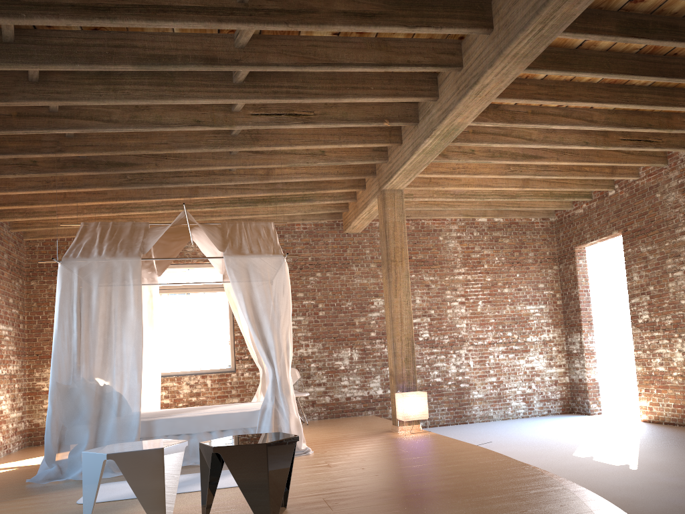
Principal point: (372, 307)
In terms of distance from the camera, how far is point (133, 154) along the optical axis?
6.59 meters

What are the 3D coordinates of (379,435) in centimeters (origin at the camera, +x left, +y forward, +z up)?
(-10, 724, -156)

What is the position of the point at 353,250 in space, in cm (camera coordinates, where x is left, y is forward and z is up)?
(32, 1021, 99)

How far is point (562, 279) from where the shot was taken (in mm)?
11049

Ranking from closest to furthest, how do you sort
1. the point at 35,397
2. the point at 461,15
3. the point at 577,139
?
1. the point at 461,15
2. the point at 577,139
3. the point at 35,397

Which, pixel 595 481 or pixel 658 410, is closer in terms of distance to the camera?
pixel 595 481

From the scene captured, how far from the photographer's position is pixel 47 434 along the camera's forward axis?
551cm

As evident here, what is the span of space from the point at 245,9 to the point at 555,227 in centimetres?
841

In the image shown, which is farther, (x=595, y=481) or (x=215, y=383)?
(x=215, y=383)

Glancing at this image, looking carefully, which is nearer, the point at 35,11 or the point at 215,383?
the point at 35,11

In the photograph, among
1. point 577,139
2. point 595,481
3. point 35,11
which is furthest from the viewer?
point 577,139

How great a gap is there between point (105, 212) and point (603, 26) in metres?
6.54

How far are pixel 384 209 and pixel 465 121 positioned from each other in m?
2.21

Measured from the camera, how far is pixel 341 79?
5416 mm

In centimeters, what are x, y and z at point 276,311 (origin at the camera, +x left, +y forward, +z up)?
(101, 629, -4)

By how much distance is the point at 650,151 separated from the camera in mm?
8337

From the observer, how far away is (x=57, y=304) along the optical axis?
570cm

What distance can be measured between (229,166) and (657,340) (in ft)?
21.4

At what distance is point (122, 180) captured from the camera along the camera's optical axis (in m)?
7.09

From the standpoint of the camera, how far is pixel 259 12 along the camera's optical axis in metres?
4.06

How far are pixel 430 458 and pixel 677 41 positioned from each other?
413 centimetres

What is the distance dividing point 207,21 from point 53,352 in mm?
3446

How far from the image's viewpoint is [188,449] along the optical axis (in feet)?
19.3
